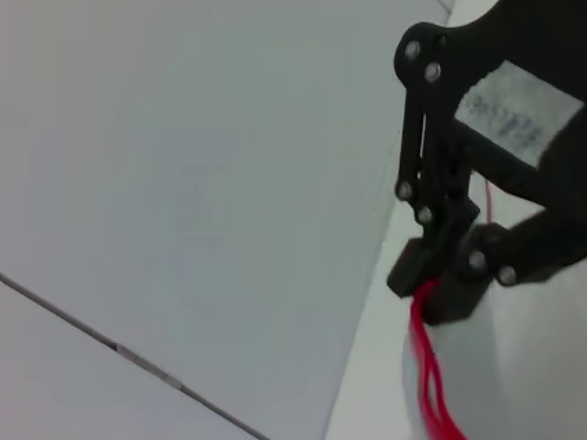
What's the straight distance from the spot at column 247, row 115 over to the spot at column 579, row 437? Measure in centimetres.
roughly 26.8 cm

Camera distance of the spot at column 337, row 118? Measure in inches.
Roughly 23.7 in.

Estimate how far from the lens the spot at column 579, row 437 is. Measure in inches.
Roughly 16.9 in from the viewpoint.

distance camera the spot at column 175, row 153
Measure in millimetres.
About 494 mm from the camera.

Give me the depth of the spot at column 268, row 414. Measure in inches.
The camera is 20.3 in from the spot at column 268, row 414.

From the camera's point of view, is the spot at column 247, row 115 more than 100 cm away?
nope

